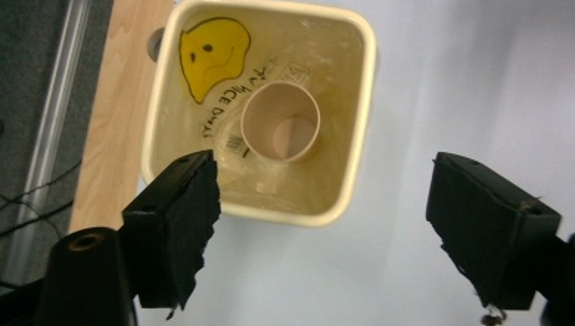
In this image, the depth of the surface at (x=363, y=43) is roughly 22cm.
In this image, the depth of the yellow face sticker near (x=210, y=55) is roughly 28cm.
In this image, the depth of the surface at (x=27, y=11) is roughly 116cm.
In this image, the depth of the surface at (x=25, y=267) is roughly 110cm.
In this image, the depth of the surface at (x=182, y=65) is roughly 26cm.
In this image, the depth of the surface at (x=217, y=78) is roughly 30cm.
